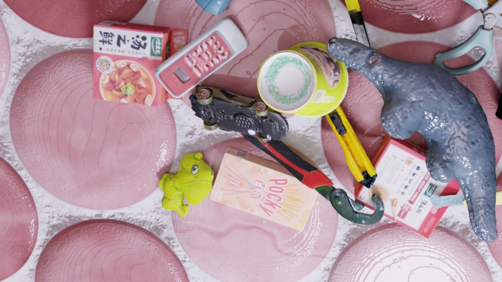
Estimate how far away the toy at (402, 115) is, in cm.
74.7
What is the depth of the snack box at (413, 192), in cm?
81.3
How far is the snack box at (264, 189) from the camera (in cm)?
84.1
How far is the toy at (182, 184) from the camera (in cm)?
84.3
